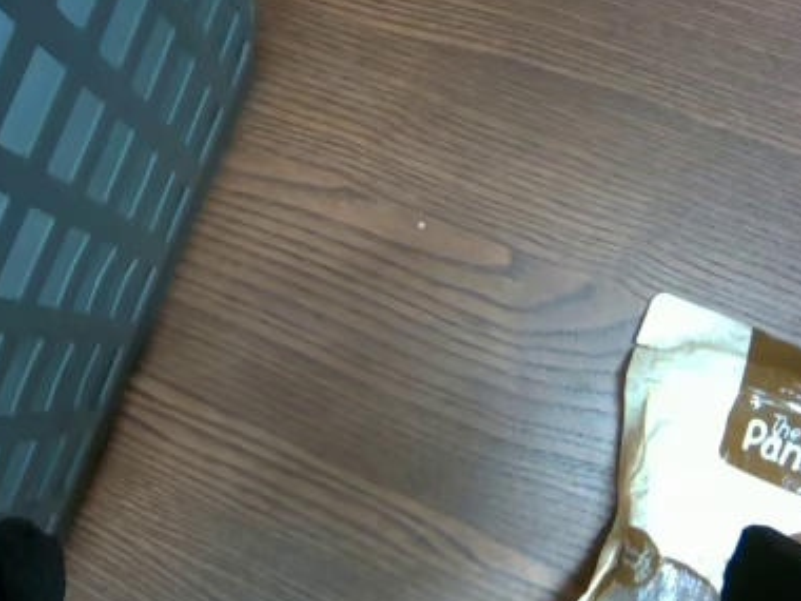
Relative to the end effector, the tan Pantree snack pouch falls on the right.
